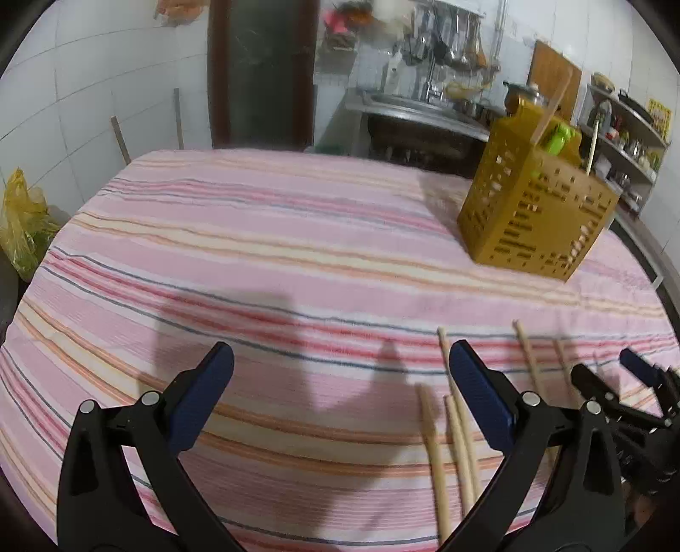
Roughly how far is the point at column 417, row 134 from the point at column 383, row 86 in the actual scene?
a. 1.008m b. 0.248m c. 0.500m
c. 0.500m
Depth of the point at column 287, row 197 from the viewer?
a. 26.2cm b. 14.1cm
a. 26.2cm
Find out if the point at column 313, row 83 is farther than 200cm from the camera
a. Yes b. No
b. No
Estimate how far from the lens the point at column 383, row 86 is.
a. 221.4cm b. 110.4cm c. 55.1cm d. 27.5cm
b. 110.4cm
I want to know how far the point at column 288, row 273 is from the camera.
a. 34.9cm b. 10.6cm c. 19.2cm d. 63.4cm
c. 19.2cm
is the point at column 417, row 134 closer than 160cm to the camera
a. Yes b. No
a. Yes
